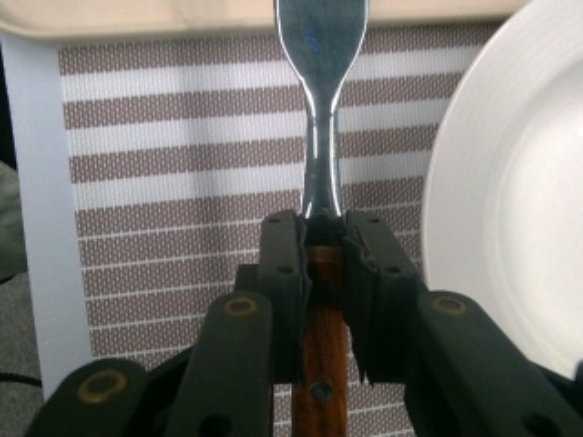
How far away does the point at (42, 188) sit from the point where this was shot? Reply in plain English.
The camera sees the point at (42, 188) at a depth of 16.0 cm.
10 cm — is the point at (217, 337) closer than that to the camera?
yes
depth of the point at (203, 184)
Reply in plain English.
The point at (203, 184) lies at roughly 16.9 cm from the camera.
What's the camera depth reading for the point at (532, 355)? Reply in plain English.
From the viewpoint of this photo, the point at (532, 355) is 16.5 cm away.
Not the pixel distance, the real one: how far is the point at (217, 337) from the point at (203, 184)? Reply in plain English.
In the real scene, the point at (217, 337) and the point at (203, 184) are separated by 11.6 cm, point to point.
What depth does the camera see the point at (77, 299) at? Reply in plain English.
The depth of the point at (77, 299) is 16.3 cm.
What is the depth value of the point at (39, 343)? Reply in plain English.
Judging by eye, the point at (39, 343) is 16.1 cm from the camera.
